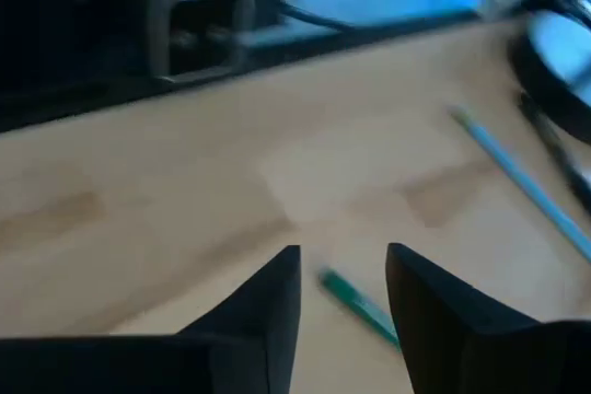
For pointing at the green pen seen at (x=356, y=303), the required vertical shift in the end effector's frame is down.
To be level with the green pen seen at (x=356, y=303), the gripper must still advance 0.038 meters.
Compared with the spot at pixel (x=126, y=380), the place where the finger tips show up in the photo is higher.
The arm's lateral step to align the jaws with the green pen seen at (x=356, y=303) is 0.011 meters to the right.
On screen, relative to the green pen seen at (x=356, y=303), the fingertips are higher.
